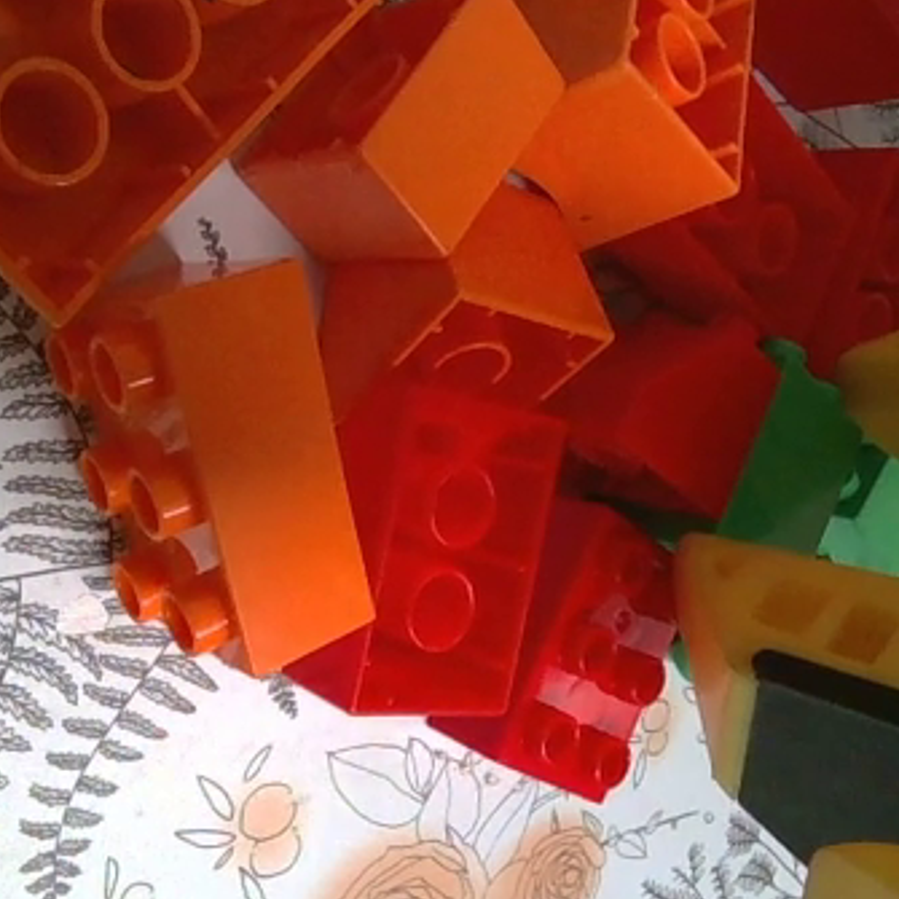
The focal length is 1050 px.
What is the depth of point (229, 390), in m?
0.12
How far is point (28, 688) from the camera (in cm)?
14.5
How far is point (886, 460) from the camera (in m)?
0.24
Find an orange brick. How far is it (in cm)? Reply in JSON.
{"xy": [242, 452], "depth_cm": 12.2}
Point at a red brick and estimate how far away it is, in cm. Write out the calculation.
Location: (452, 551)
Opposite edges: (393, 716), (464, 391)
Span in pixels = √((464 − 393)² + (716 − 391)²) = 333 px
True span ≈ 4.8 cm
Distance from the camera = focal length × true span / span in pixels = 1050 × 4.8 / 333 = 15.1 cm
